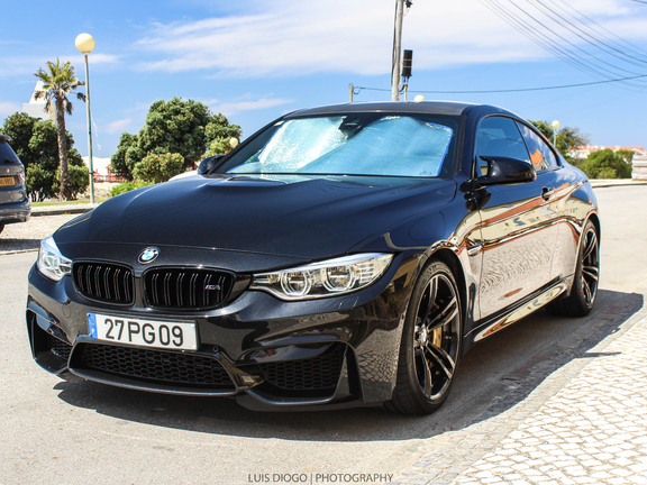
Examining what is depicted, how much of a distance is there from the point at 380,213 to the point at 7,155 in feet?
28.4

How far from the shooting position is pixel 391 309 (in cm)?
285

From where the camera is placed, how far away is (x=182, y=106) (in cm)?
6606

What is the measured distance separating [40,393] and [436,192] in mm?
2275

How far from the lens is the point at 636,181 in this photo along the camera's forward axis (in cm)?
4557

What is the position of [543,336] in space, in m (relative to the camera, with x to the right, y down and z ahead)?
(1.56, 0.67, 4.95)

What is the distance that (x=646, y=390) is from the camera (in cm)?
356

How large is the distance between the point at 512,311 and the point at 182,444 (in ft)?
7.05

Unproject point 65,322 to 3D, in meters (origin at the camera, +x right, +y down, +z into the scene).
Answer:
(-1.15, 0.36, 3.09)

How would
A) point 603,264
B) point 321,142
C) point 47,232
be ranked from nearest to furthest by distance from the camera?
point 321,142 < point 603,264 < point 47,232

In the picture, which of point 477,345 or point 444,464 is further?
point 477,345

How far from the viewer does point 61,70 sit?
1804 inches

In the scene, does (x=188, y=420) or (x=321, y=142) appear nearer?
(x=188, y=420)

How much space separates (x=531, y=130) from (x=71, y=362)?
3627 mm

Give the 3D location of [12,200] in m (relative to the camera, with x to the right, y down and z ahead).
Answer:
(-4.53, -0.61, 10.10)

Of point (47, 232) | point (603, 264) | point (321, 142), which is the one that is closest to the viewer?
point (321, 142)

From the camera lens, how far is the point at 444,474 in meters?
2.57

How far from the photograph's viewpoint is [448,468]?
2629mm

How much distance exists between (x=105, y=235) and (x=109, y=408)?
844mm

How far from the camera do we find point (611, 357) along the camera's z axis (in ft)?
13.8

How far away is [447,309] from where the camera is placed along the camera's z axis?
133 inches

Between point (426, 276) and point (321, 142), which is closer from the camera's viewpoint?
point (426, 276)

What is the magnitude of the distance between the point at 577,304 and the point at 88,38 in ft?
58.8
